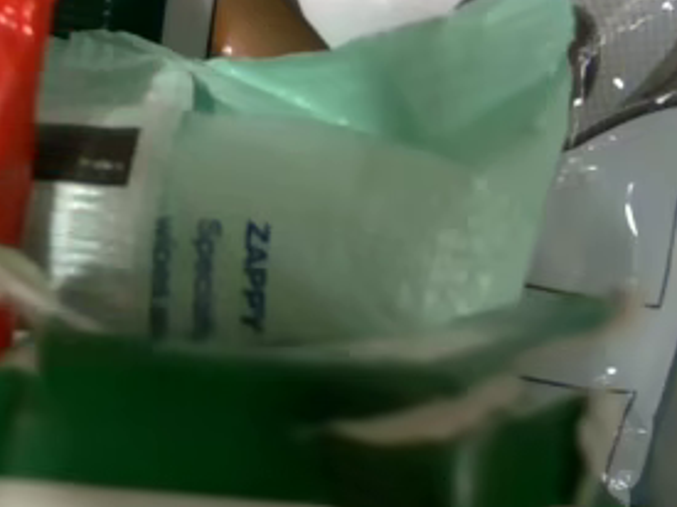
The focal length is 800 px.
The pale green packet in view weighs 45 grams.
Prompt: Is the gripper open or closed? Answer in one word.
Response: Unclear

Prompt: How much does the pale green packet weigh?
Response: The pale green packet weighs 45 grams.

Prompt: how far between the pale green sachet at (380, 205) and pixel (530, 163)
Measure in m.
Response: 0.013 m

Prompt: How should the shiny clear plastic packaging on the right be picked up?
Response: Grip it gently, since the thin plastic could crumple or slip.

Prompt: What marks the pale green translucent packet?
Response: dark blue printed lettering

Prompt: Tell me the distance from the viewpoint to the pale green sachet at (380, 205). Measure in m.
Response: 0.059 m

